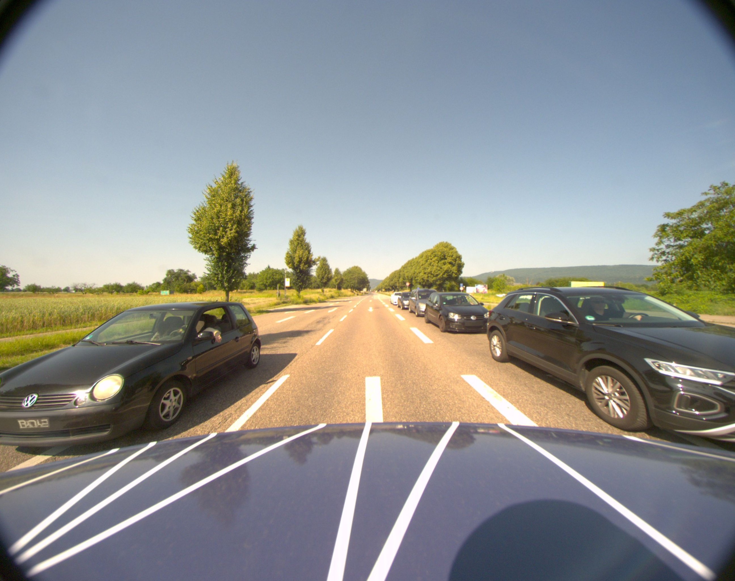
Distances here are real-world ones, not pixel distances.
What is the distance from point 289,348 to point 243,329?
2.92 metres

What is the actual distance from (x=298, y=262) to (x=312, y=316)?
843 inches

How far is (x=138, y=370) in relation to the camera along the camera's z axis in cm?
295

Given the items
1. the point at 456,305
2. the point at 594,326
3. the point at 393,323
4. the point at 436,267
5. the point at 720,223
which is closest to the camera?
the point at 594,326

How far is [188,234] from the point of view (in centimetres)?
1778

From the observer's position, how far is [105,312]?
1593 centimetres

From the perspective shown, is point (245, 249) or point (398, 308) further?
point (398, 308)

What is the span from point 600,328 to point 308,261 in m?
36.5

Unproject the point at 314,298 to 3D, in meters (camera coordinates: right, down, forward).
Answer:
(-9.75, 0.96, 45.95)

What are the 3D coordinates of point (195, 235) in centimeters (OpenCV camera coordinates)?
(-1185, -393, 1764)

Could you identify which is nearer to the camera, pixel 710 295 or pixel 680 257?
pixel 710 295

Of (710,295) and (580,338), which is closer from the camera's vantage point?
(580,338)

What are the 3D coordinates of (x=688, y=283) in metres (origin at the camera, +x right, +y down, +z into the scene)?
(26.55, -0.82, 21.43)

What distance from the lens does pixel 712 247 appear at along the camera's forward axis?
22712 millimetres

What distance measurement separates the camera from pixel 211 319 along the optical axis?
14.0 ft

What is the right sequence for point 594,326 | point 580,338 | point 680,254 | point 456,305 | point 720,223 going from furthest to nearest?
point 680,254 > point 720,223 > point 456,305 > point 594,326 > point 580,338

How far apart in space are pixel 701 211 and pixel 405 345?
1188 inches

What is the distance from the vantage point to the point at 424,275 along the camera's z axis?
257 feet

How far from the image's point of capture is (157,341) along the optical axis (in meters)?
4.16

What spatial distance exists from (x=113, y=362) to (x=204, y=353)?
0.93 m

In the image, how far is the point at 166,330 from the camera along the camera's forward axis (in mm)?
4441

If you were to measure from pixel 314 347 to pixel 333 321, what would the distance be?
21.0 feet

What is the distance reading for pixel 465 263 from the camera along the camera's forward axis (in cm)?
7746
